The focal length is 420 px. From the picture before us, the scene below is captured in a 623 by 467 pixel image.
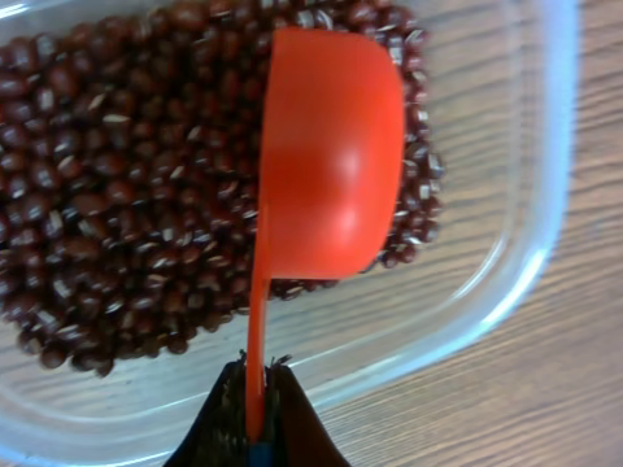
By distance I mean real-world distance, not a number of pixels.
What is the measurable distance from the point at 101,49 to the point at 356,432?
8.75 inches

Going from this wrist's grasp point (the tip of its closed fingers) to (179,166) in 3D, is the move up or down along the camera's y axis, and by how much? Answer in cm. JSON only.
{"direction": "up", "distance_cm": 5.2}

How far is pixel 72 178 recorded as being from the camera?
101 millimetres

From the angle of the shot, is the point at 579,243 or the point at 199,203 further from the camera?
the point at 579,243

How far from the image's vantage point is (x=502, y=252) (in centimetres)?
21.8

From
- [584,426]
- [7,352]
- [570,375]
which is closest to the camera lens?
[7,352]

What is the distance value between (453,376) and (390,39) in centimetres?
19.0

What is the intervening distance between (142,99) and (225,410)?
7.8 cm

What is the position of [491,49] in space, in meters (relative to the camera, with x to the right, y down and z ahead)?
(0.071, -0.073, 0.173)

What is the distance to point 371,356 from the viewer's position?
218mm

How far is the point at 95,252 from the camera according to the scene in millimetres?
107

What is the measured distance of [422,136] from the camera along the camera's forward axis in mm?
137

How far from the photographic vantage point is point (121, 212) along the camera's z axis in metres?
0.11

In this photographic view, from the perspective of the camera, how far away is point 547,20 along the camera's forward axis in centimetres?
17.7

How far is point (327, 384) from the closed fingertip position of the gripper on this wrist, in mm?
130

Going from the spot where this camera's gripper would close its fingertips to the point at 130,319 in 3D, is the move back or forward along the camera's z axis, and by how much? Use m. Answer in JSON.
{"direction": "forward", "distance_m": 0.022}

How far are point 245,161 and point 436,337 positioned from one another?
0.16 m

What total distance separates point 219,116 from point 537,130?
0.496ft

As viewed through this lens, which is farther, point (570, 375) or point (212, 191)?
point (570, 375)

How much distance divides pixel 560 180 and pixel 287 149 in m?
0.17

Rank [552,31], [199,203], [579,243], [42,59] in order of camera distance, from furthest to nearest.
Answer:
1. [579,243]
2. [552,31]
3. [199,203]
4. [42,59]

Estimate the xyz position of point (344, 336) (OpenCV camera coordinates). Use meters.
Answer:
(0.015, 0.050, 0.207)

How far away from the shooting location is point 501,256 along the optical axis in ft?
0.72

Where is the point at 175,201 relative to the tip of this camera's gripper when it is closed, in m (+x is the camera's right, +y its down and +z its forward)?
(-0.027, -0.043, 0.019)

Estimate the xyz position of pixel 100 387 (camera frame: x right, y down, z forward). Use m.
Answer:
(-0.093, 0.068, 0.176)

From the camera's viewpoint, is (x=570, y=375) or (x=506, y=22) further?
(x=570, y=375)

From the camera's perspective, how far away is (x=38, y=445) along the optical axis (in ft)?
0.58
